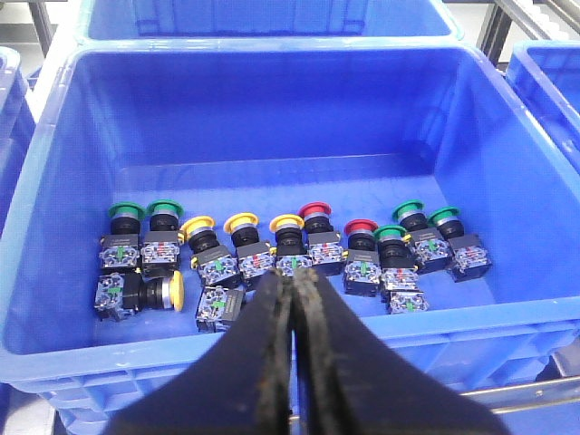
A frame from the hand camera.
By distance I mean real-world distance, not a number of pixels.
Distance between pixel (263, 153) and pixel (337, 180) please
about 0.099 m

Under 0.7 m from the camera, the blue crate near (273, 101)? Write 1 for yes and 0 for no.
1

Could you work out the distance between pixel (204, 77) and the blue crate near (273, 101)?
about 0.080 m

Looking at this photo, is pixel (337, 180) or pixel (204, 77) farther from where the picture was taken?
pixel (337, 180)

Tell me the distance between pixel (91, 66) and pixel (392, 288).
about 0.363 m

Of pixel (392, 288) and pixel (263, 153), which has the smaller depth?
pixel (392, 288)

